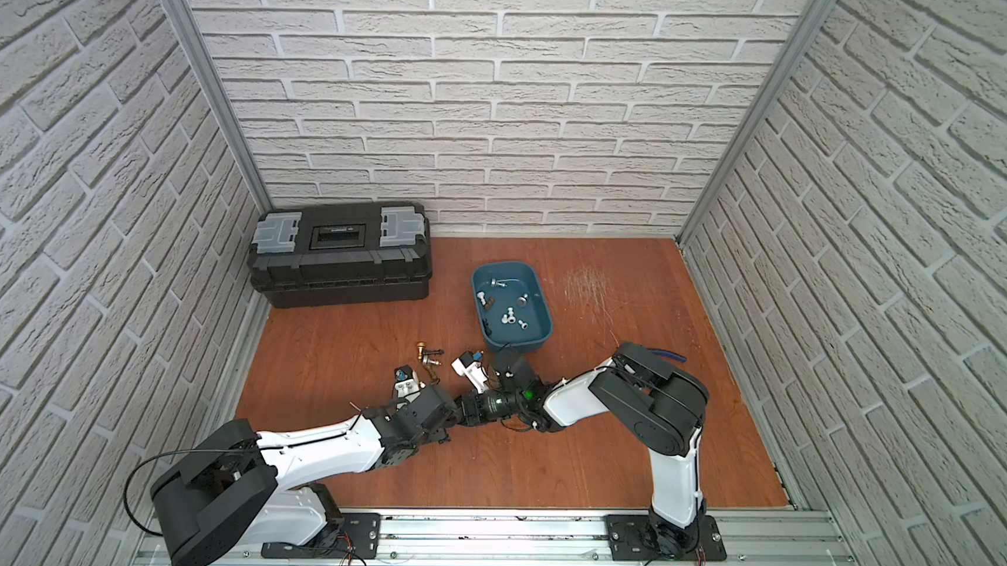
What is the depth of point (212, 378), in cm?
94.9
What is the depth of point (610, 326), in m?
1.043
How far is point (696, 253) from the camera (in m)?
1.225
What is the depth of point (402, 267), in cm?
95.6
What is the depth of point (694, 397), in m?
0.532
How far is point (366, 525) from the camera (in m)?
0.761
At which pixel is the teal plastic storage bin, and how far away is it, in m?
(515, 312), 1.057 m
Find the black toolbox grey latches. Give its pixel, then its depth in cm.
(310, 254), 94.8 cm
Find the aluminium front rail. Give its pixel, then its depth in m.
(444, 540), 0.767 m
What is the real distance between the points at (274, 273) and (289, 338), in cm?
16.7
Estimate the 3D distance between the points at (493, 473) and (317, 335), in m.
0.513
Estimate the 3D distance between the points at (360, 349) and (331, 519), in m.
0.406
